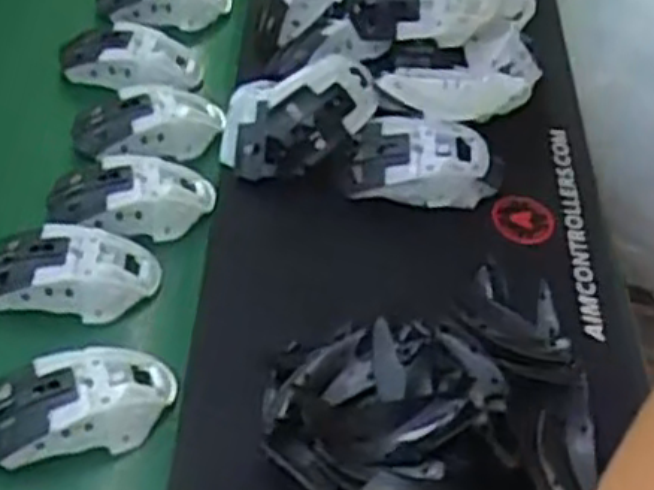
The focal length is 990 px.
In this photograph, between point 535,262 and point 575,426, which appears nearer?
point 575,426

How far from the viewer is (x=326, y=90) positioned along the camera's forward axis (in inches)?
28.87

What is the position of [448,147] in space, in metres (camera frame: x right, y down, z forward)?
(0.092, -0.074, 0.739)

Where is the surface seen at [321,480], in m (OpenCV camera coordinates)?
(-0.003, 0.129, 0.552)

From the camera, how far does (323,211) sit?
72.7 cm

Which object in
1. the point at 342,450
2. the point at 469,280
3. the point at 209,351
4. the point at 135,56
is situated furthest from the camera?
the point at 135,56

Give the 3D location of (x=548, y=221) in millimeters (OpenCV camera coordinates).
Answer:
(174, -18, 767)

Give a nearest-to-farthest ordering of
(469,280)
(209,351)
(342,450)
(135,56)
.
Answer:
(342,450) → (209,351) → (469,280) → (135,56)

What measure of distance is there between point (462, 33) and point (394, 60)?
0.058 m

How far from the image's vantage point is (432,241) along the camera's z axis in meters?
0.733

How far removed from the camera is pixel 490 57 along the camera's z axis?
2.562ft

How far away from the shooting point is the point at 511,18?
2.764 ft

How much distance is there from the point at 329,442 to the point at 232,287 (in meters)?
0.150

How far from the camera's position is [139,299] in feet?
2.190

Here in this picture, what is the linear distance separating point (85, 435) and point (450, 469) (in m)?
0.214

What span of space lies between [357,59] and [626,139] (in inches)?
10.50

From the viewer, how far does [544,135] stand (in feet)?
2.774

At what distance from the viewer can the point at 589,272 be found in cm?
74.0

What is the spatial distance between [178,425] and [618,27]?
532 mm

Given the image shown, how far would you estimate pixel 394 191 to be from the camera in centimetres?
73.6

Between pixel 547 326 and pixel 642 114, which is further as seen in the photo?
pixel 642 114

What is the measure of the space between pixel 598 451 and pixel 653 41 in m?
0.403

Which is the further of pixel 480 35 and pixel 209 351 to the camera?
pixel 480 35
